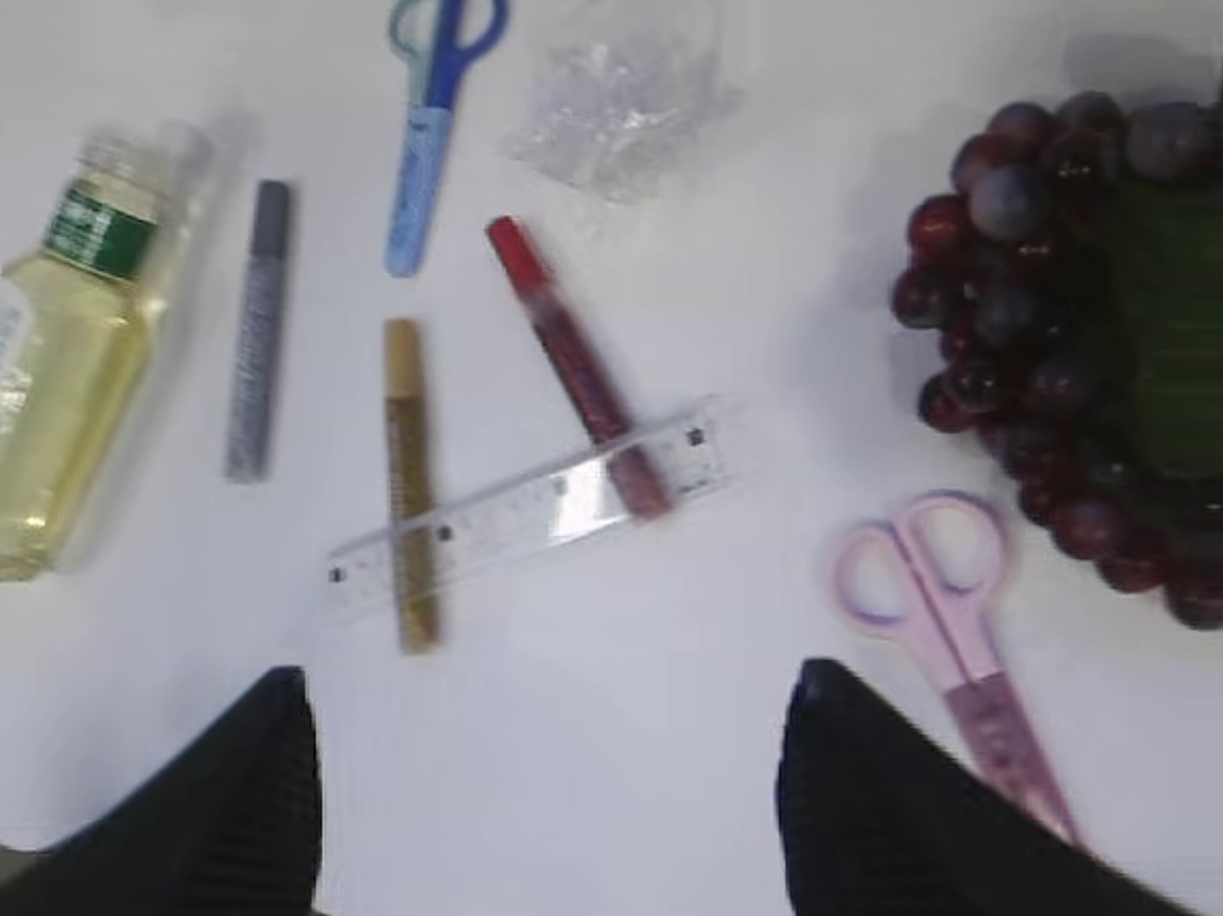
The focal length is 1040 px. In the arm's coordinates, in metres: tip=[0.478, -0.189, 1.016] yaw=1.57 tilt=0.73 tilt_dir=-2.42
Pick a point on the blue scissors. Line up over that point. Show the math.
Blue scissors: at (427, 109)
Where the gripper would land: (906, 614)
Gap right in the image ≈ -0.177 m
Gap up in the image ≈ 0.198 m
Image right, in the arm's axes = (cos(yaw), sin(yaw)) = (cos(1.57), sin(1.57)) = (0.001, 1.000)
Image up, in the arm's axes = (-sin(yaw), cos(yaw)) = (-1.000, 0.001)
Move = gap right × image right + gap up × image up = -0.177 × (0.001, 1.000) + 0.198 × (-1.000, 0.001) = (-0.198, -0.177) m
Target = tip + move = (0.478, -0.189) + (-0.198, -0.177) = (0.280, -0.366) m
Length of the move = √((-0.198)² + (-0.177)²) = 0.266 m
Lined up already (within 0.02 m)? 0.266 ≥ 0.02, so no
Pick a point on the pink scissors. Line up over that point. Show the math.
Pink scissors: at (959, 628)
Where the gripper would land: (906, 614)
Gap right in the image ≈ 0.014 m
Gap up in the image ≈ -0.003 m
Image right, in the arm's axes = (cos(yaw), sin(yaw)) = (cos(1.57), sin(1.57)) = (0.001, 1.000)
Image up, in the arm's axes = (-sin(yaw), cos(yaw)) = (-1.000, 0.001)
Move = gap right × image right + gap up × image up = 0.014 × (0.001, 1.000) + (-0.003) × (-1.000, 0.001) = (0.003, 0.014) m
Target = tip + move = (0.478, -0.189) + (0.003, 0.014) = (0.481, -0.175) m
Length of the move = √(0.003² + 0.014²) = 0.014 m
Lined up already (within 0.02 m)? 0.014 < 0.02, so yes
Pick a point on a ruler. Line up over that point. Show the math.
Ruler: at (532, 511)
Where the gripper would land: (906, 614)
Gap right in the image ≈ -0.125 m
Gap up in the image ≈ 0.035 m
Image right, in the arm's axes = (cos(yaw), sin(yaw)) = (cos(1.57), sin(1.57)) = (0.001, 1.000)
Image up, in the arm's axes = (-sin(yaw), cos(yaw)) = (-1.000, 0.001)
Move = gap right × image right + gap up × image up = -0.125 × (0.001, 1.000) + 0.035 × (-1.000, 0.001) = (-0.035, -0.125) m
Target = tip + move = (0.478, -0.189) + (-0.035, -0.125) = (0.443, -0.314) m
Length of the move = √((-0.035)² + (-0.125)²) = 0.130 m
Lined up already (within 0.02 m)? 0.130 ≥ 0.02, so no
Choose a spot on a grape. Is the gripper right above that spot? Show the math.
Grape: at (1072, 353)
Where the gripper would land: (906, 614)
Gap right in the image ≈ 0.048 m
Gap up in the image ≈ 0.069 m
Image right, in the arm's axes = (cos(yaw), sin(yaw)) = (cos(1.57), sin(1.57)) = (0.001, 1.000)
Image up, in the arm's axes = (-sin(yaw), cos(yaw)) = (-1.000, 0.001)
Move = gap right × image right + gap up × image up = 0.048 × (0.001, 1.000) + 0.069 × (-1.000, 0.001) = (-0.069, 0.048) m
Target = tip + move = (0.478, -0.189) + (-0.069, 0.048) = (0.409, -0.141) m
Length of the move = √((-0.069)² + 0.048²) = 0.084 m
Lined up (within 0.02 m)? 0.084 ≥ 0.02, so no
